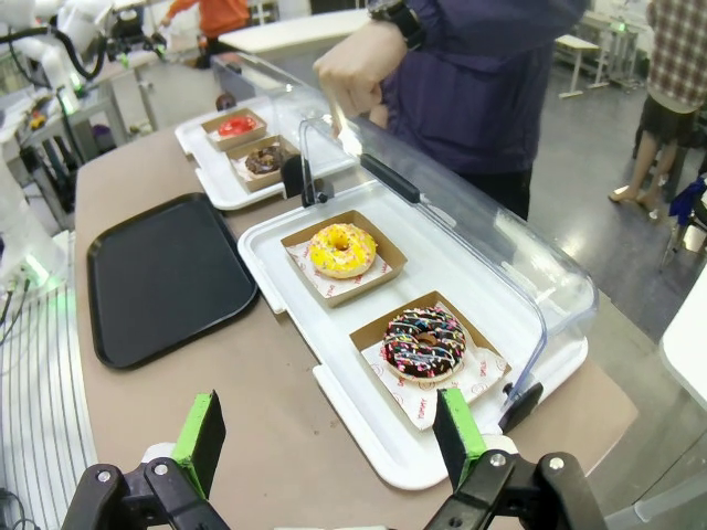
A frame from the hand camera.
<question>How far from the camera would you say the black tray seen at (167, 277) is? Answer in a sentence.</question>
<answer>From where the picture was taken, the black tray seen at (167, 277) is about 0.596 metres away.</answer>
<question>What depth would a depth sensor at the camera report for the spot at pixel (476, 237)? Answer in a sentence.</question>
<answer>The spot at pixel (476, 237) sits 0.357 metres from the camera.</answer>
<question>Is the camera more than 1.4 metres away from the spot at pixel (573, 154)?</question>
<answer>yes</answer>
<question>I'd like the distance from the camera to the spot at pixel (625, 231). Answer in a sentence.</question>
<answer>From the lens, the spot at pixel (625, 231) is about 1.620 metres away.</answer>
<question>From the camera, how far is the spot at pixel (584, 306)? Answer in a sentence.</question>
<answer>Seen from the camera, the spot at pixel (584, 306) lies at a depth of 0.323 metres.</answer>
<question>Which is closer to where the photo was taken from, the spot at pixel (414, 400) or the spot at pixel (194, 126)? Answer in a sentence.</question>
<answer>Of the two, the spot at pixel (414, 400) and the spot at pixel (194, 126), the one nearest the camera is the spot at pixel (414, 400).</answer>
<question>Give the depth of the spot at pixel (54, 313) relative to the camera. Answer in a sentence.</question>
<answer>The range from the camera to the spot at pixel (54, 313) is 0.692 metres.</answer>
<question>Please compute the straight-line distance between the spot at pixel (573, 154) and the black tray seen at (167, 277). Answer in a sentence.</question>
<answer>Measured point to point, the spot at pixel (573, 154) and the black tray seen at (167, 277) are 2.382 metres apart.</answer>
